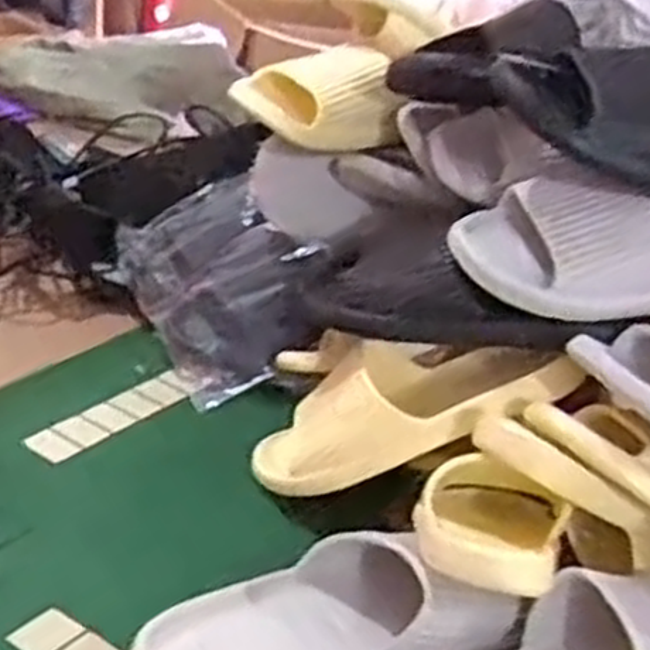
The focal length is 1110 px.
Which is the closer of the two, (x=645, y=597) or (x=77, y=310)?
(x=645, y=597)

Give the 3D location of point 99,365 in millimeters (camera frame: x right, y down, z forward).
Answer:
(-195, 35, 960)

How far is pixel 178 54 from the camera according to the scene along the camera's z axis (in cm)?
161.8

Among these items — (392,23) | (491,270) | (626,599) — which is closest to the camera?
(626,599)

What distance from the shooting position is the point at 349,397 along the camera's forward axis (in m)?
0.78

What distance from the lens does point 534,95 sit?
746 millimetres

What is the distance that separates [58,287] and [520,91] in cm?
54.7

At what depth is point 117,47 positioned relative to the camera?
5.271 feet

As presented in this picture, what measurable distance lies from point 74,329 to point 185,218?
0.15 m

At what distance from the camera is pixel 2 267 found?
1.14 metres

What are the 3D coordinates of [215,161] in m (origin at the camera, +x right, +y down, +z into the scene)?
(-0.106, -0.157, 1.082)

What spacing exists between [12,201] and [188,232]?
0.21 m

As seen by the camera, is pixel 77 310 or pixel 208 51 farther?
pixel 208 51

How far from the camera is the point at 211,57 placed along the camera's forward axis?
1626 millimetres

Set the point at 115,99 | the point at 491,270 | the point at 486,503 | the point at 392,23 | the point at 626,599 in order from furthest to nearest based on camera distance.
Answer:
the point at 115,99 → the point at 392,23 → the point at 486,503 → the point at 491,270 → the point at 626,599

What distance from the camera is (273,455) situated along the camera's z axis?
0.81 m

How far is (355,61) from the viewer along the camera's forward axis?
2.979 feet

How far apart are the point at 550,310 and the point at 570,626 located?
21.2 cm

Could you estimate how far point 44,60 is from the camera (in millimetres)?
1631

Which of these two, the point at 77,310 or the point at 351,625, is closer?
the point at 351,625

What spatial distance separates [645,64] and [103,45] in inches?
41.05

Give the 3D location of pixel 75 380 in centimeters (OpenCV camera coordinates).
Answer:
(-21.0, 4.7, 93.3)

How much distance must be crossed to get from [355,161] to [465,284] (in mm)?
232
